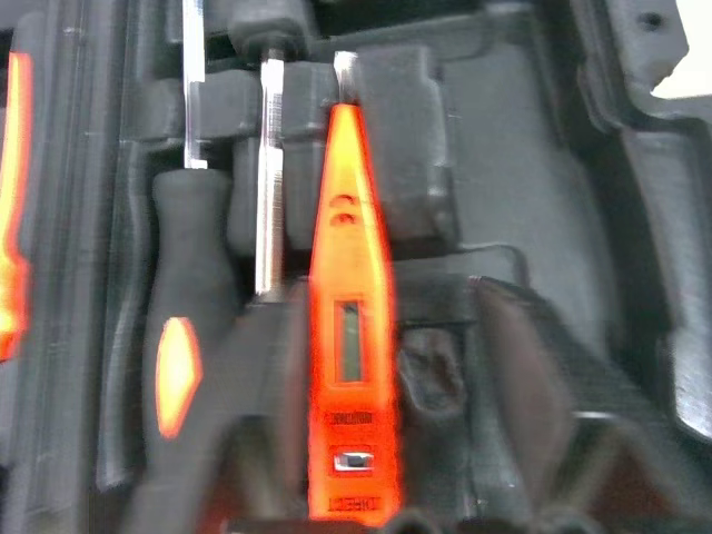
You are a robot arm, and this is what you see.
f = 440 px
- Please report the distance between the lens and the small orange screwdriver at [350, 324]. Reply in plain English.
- The z-distance from the camera to the small orange screwdriver at [350, 324] is 90 mm.
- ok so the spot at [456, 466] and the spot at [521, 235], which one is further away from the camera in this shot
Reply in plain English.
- Of the pair the spot at [456, 466] and the spot at [521, 235], the one farther out is the spot at [521, 235].
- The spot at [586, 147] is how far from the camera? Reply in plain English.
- The range from the camera to the spot at [586, 147] is 107 mm.
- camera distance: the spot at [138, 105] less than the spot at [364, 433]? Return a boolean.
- False
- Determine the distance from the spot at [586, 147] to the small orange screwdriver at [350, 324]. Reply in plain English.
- From the spot at [586, 147] to the small orange screwdriver at [350, 324] it is 74 mm.
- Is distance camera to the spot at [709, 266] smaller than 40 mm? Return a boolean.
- False
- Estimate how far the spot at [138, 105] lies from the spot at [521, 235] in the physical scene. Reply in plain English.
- The distance from the spot at [521, 235] to the spot at [138, 105] is 109 mm.
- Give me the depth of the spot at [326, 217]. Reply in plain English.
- Relative to the camera, the spot at [326, 217] sits at a depth of 99 mm.
